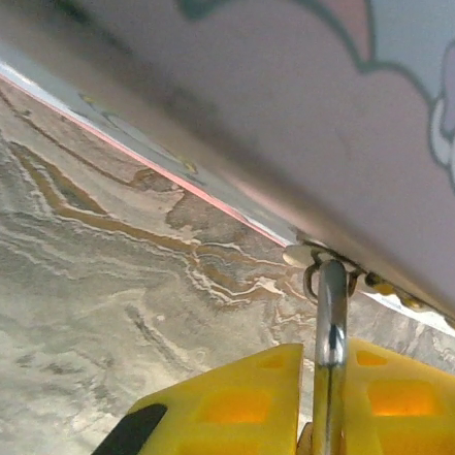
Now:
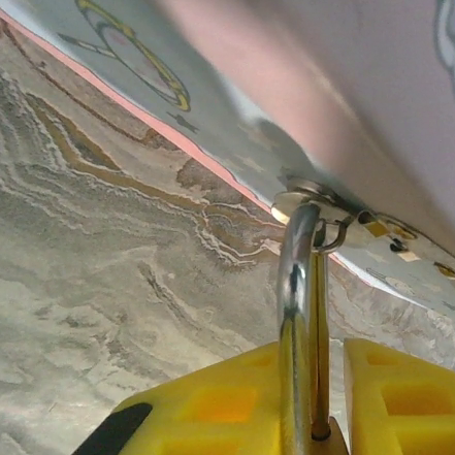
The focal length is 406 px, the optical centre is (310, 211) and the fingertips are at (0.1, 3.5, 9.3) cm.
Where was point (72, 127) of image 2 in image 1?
[57, 173]
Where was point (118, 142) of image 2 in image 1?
[105, 187]
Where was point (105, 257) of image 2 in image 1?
[91, 302]
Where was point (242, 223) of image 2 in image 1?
[236, 262]
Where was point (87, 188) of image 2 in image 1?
[72, 233]
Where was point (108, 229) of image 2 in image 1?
[95, 273]
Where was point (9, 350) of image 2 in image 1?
out of view
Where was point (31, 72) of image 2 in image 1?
[15, 121]
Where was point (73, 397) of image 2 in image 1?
[56, 446]
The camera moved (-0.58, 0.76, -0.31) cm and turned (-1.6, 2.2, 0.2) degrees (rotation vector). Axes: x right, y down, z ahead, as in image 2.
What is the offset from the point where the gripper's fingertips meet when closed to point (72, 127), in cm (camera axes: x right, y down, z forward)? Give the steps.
Match in image 1: (57, 173)
Lens distortion: small
Without the rotation = (57, 173) rotated by (1.6, -2.2, -0.2) degrees = (34, 161)
Disparity in x = 34 − 72 = -38 px
Pixels from centre = 34 − 310 = -276 px
Depth = (focal length × move right − pixels from centre × move ahead) / disparity = (406 × (-0.58) − (-276) × (-0.31)) / (-38) = (-235.48 − 85.56) / (-38) = -321.04 / (-38) = 8.4 cm
Right of the camera = (x − centre x) × depth / focal length = (72 − 310) × 8.4 / 406 = -4.9 cm
Down from the camera = (y − centre y) × depth / focal length = (127 − 211) × 8.4 / 406 = -1.7 cm
Offset = (right, down, depth) − fingertips = (-4.9, -1.7, 8.4) − (0.1, 3.5, 9.3) = (-5.0, -5.2, -0.9) cm
Would closing now pinch that exact spot? no
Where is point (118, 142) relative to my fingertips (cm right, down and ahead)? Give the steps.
Match in image 1: (105, 187)
Lens distortion: small
Without the rotation = (105, 187) rotated by (1.6, -2.2, -0.2) degrees = (84, 176)
Disparity in x = 84 − 118 = -34 px
Pixels from centre = 84 − 310 = -226 px
Depth = (focal length × move right − pixels from centre × move ahead) / disparity = (406 × (-0.58) − (-226) × (-0.31)) / (-34) = (-235.48 − 70.06) / (-34) = -305.54 / (-34) = 9.0 cm
Right of the camera = (x − centre x) × depth / focal length = (118 − 310) × 9.0 / 406 = -4.3 cm
Down from the camera = (y − centre y) × depth / focal length = (142 − 211) × 9.0 / 406 = -1.5 cm
Offset = (right, down, depth) − fingertips = (-4.3, -1.5, 9.0) − (0.1, 3.5, 9.3) = (-4.4, -5.0, -0.3) cm
Would closing now pinch that exact spot? no
